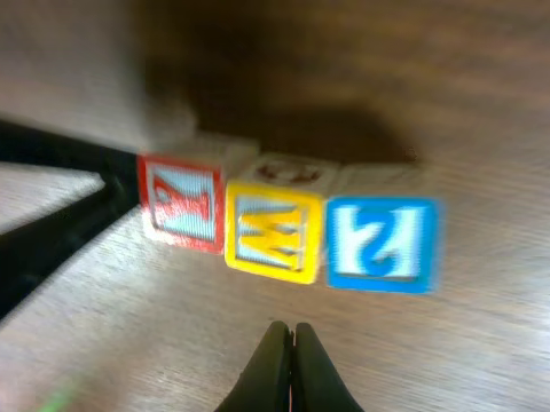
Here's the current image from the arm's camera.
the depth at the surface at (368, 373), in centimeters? 15.1 centimeters
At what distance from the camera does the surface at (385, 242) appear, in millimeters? 95 millimeters
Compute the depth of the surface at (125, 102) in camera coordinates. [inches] 5.4 inches
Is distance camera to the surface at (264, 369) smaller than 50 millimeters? no
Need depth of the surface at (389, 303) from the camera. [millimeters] 136 millimeters
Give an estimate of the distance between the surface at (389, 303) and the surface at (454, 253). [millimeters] 31 millimeters
